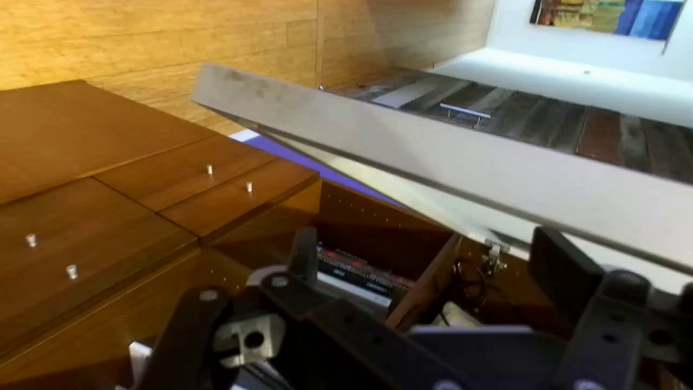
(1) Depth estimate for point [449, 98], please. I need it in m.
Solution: Roughly 2.7 m.
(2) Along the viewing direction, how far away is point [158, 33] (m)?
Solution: Somewhere near 1.5 m.
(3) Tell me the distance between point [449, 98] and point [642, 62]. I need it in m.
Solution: Straight line: 3.0 m.
